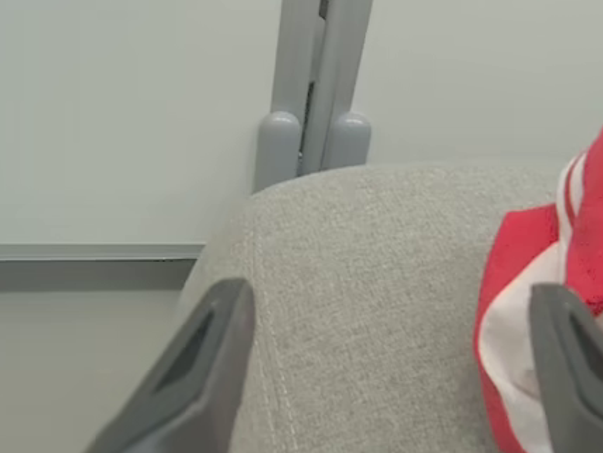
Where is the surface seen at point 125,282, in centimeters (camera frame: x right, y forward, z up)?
(-19.0, 77.4, -6.1)

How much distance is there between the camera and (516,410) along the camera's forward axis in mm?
210

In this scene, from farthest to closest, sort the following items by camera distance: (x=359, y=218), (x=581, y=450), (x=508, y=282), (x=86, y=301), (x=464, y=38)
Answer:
(x=86, y=301), (x=464, y=38), (x=359, y=218), (x=508, y=282), (x=581, y=450)

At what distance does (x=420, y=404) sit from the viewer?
0.253 meters

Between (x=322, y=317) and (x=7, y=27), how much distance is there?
408 millimetres

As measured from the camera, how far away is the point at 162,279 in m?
0.785

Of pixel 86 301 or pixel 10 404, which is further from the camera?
pixel 86 301

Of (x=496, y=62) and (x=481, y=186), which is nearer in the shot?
(x=481, y=186)

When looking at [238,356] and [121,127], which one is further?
[121,127]

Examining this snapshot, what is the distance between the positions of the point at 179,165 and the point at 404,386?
0.449m

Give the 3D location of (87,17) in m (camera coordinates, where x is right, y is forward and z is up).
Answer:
(-0.168, 0.570, 0.166)

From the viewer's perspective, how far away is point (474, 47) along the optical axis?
63.8 cm

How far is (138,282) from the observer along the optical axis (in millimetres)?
777

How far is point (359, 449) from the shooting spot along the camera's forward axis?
0.802 feet

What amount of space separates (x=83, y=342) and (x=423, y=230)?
18.52 inches

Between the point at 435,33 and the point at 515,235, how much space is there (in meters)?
0.443

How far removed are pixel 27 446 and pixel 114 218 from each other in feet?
0.720

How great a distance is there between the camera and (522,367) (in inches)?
8.00

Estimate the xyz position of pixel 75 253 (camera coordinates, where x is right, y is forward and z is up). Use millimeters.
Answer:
(-223, 708, -28)

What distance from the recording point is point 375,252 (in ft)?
1.056

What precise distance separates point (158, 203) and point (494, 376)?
51.9 centimetres

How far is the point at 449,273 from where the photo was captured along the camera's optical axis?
307mm

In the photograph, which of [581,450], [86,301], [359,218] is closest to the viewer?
[581,450]
